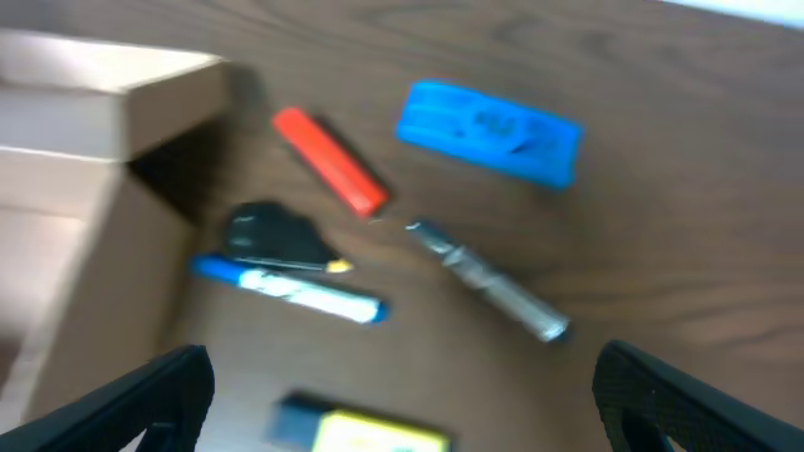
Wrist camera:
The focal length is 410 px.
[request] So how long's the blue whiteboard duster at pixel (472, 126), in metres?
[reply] 0.144 metres.
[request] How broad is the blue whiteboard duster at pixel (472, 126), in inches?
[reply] 2.2 inches.
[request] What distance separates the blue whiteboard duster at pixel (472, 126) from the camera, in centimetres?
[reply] 32.3 centimetres.
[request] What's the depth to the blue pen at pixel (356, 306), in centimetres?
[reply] 28.1 centimetres.
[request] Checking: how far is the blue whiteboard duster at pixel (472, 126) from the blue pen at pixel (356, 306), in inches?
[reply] 6.5 inches.
